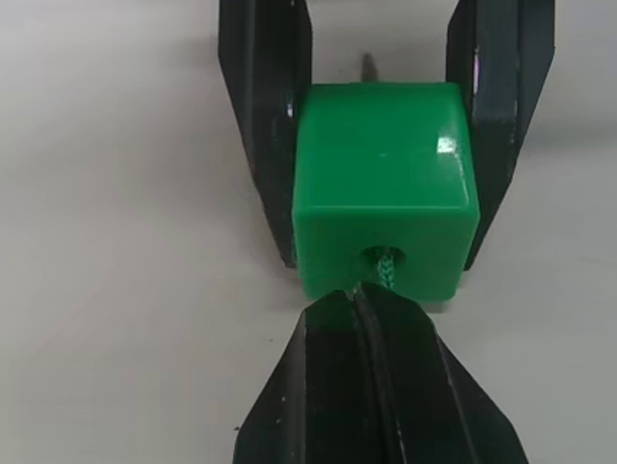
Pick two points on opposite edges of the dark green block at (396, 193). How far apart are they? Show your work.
Physical size ~ 2.9 cm
Edge pixels: (294, 193), (477, 193)
Size in the image = 477 - 294 = 183 px
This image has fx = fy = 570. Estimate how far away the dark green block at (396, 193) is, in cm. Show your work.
Depth = focal length * physical size / size in the image = 570 * 2.9 / 183 = 9.0 cm
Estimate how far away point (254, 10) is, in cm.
10.2
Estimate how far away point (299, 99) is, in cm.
10.6
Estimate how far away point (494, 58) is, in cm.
9.9
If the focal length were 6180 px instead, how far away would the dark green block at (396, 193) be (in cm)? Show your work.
Depth = focal length * physical size / size in the image = 6180 * 2.9 / 183 = 97.9 cm
